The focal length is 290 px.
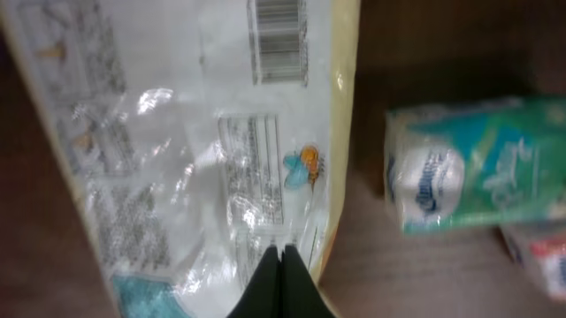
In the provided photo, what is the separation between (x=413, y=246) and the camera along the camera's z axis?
0.164 metres

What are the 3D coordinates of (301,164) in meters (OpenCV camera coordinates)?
(0.006, 0.002, 0.104)

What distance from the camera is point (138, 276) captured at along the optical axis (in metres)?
0.127

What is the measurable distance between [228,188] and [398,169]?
2.72 inches

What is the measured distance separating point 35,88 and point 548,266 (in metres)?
0.228

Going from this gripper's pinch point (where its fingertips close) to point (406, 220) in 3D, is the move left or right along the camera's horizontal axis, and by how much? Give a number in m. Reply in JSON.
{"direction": "right", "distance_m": 0.054}

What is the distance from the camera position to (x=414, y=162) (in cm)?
11.4

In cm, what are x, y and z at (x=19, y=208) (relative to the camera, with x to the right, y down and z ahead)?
(-13.6, 2.5, 14.6)

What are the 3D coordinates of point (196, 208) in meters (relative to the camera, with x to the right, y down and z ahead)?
(-0.034, 0.019, 0.114)

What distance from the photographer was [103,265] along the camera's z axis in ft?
0.427

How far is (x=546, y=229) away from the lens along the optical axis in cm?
12.8

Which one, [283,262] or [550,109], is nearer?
[283,262]

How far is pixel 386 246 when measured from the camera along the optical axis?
16.3cm

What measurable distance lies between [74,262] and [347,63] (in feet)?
0.585

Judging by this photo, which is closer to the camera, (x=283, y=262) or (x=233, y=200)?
(x=283, y=262)

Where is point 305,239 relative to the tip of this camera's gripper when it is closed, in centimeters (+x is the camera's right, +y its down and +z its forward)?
(1.0, -0.2, 1.8)

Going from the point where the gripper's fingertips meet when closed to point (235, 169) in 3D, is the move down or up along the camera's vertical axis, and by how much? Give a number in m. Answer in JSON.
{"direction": "up", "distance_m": 0.030}

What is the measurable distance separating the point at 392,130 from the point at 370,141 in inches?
0.73

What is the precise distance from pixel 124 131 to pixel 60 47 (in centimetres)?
3.3

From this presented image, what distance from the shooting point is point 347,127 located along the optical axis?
10.4cm

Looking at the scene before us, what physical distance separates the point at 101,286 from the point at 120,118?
4.80 inches

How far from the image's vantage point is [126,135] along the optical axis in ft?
0.346

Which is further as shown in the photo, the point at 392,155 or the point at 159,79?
the point at 392,155

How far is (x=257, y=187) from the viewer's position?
0.108 m

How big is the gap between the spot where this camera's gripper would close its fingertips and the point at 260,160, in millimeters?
36
